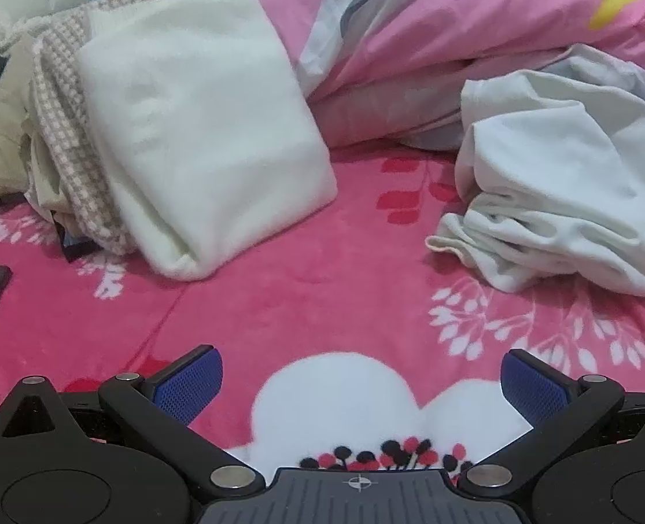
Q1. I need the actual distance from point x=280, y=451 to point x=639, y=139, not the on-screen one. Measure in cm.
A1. 46.7 cm

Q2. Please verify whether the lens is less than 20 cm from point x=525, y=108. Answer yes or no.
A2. no

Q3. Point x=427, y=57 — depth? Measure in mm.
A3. 447 mm

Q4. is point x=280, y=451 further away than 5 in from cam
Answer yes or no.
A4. yes

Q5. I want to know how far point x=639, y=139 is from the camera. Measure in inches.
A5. 14.5 in

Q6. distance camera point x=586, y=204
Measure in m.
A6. 0.301 m

